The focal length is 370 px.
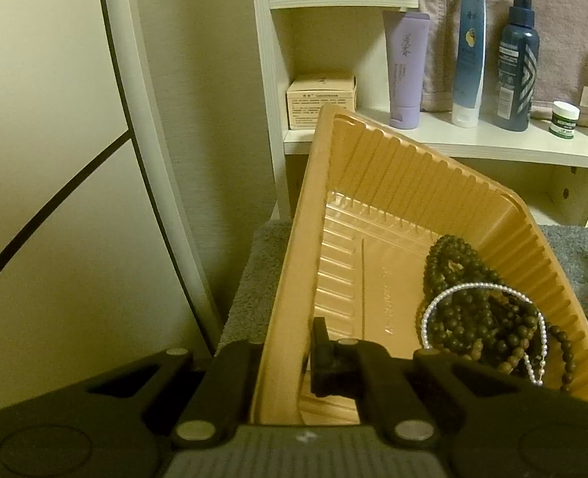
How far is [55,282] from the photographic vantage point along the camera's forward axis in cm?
27.2

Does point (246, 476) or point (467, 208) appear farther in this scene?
point (467, 208)

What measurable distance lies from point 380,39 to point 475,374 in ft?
1.151

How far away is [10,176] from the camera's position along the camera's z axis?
0.218 metres

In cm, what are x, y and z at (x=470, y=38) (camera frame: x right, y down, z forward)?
(16.1, -18.3, 27.7)

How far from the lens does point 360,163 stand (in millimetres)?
294

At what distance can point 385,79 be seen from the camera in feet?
1.167

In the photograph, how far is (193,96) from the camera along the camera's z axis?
0.397m

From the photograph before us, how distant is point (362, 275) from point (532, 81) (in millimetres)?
256

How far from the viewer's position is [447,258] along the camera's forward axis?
11.06 inches

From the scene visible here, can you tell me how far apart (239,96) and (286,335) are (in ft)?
1.122

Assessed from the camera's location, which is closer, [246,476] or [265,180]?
[246,476]

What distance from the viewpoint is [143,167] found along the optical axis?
1.312 feet

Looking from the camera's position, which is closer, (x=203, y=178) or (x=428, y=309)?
(x=428, y=309)

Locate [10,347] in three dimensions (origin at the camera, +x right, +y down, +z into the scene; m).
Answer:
(-0.219, 0.084, 0.216)

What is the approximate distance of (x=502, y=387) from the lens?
0.069 metres

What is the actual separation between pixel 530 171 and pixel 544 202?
0.042 metres
